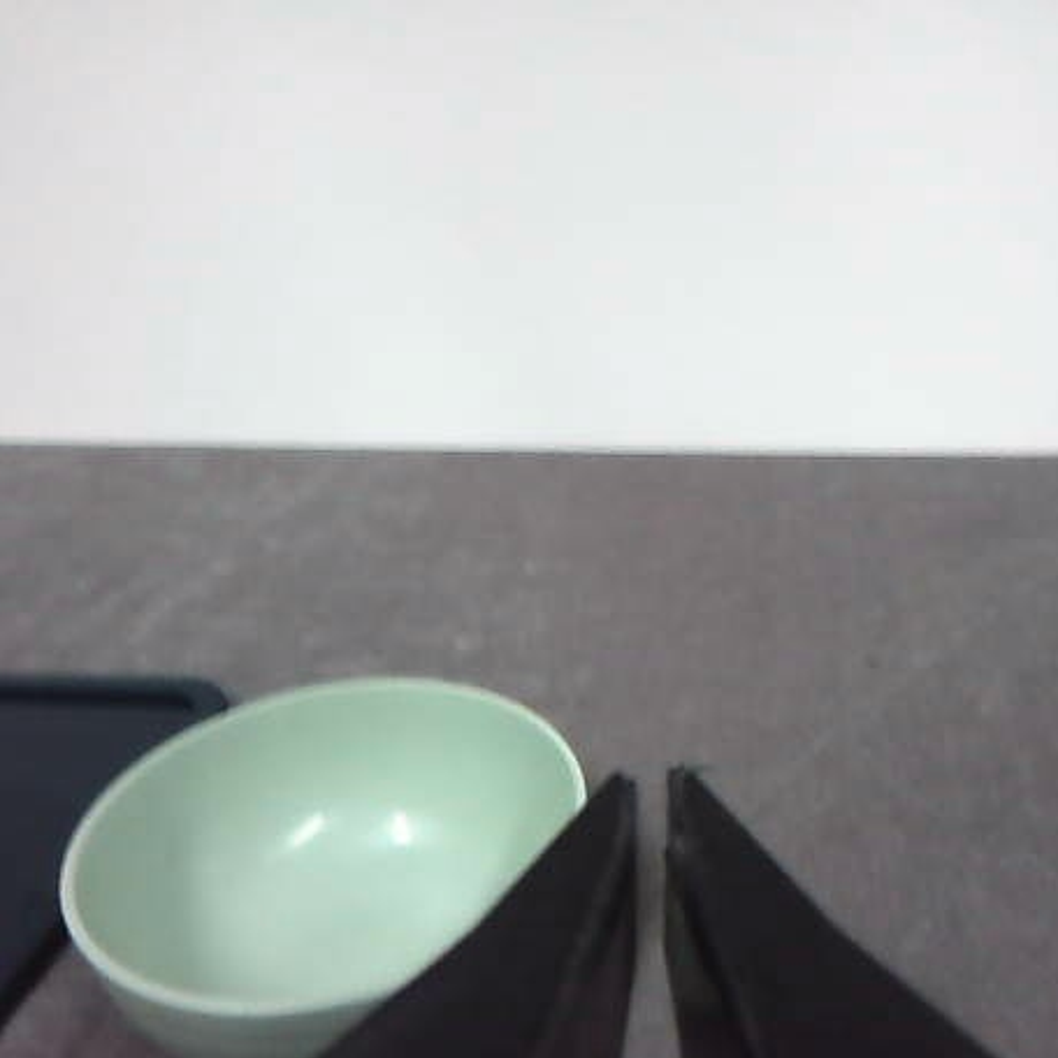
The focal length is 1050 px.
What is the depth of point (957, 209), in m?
0.662
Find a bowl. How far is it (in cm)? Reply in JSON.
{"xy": [291, 857], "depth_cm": 34.7}
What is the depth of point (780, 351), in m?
0.706
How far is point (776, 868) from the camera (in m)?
0.100
